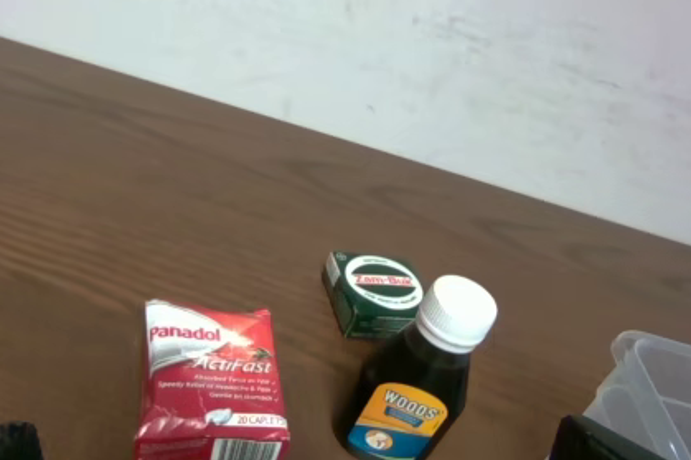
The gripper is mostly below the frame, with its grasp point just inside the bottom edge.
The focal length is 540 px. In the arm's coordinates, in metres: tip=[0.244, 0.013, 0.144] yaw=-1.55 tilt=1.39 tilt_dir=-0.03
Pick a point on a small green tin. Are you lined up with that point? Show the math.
Small green tin: pixel (375, 286)
Spot straight below the gripper: below the picture
Gap right in the picture ≈ 0.098 m
Gap up in the picture ≈ 0.221 m
Picture right, in the arm's axes = (cos(yaw), sin(yaw)) = (cos(-1.55), sin(-1.55)) = (0.021, -1.000)
Picture up, in the arm's axes = (-sin(yaw), cos(yaw)) = (1.000, 0.021)
Move = gap right × picture right + gap up × picture up = 0.098 × (0.021, -1.000) + 0.221 × (1.000, 0.021) = (0.223, -0.093) m
New position = tip + move = (0.244, 0.013) + (0.223, -0.093) = (0.467, -0.080) m
Length of the move = √(0.223² + (-0.093)²) = 0.242 m
Lined up (within 0.02 m)? 0.242 ≥ 0.02, so no
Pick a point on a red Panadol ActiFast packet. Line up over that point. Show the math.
Red Panadol ActiFast packet: pixel (211, 389)
Spot straight below the gripper: below the picture
Gap right in the picture ≈ -0.002 m
Gap up in the picture ≈ 0.107 m
Picture right, in the arm's axes = (cos(yaw), sin(yaw)) = (cos(-1.55), sin(-1.55)) = (0.021, -1.000)
Picture up, in the arm's axes = (-sin(yaw), cos(yaw)) = (1.000, 0.021)
Move = gap right × picture right + gap up × picture up = -0.002 × (0.021, -1.000) + 0.107 × (1.000, 0.021) = (0.107, 0.004) m
New position = tip + move = (0.244, 0.013) + (0.107, 0.004) = (0.351, 0.017) m
Length of the move = √(0.107² + 0.004²) = 0.107 m
Already lined up (within 0.02 m)? 0.107 ≥ 0.02, so no
